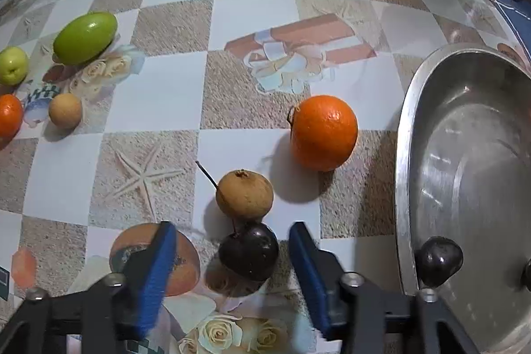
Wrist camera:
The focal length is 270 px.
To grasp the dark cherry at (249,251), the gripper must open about 2.5 centimetres.
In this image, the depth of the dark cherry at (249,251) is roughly 11.1 centimetres.
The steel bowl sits 13.1 centimetres from the camera.
